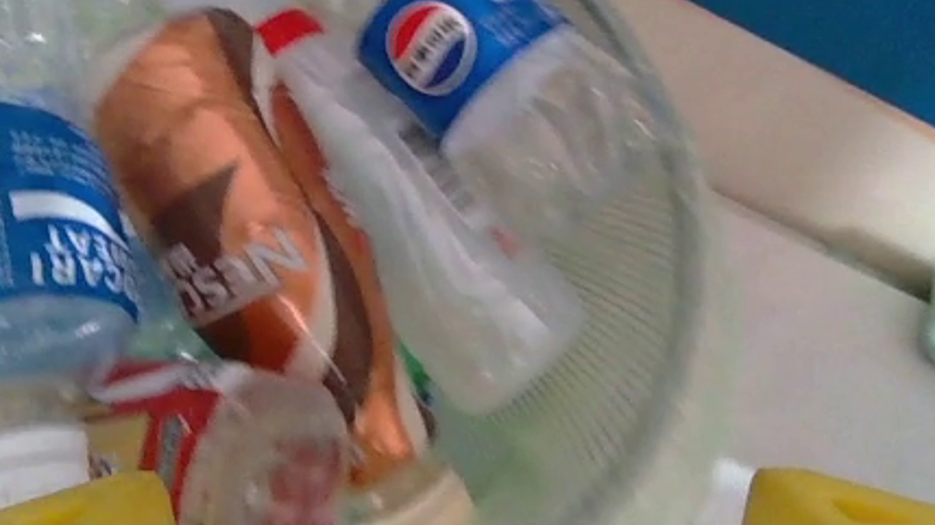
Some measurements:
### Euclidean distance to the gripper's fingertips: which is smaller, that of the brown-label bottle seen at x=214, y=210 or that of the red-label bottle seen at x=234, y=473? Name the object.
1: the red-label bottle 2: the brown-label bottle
1

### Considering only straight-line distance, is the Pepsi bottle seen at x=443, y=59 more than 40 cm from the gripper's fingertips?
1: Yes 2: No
2

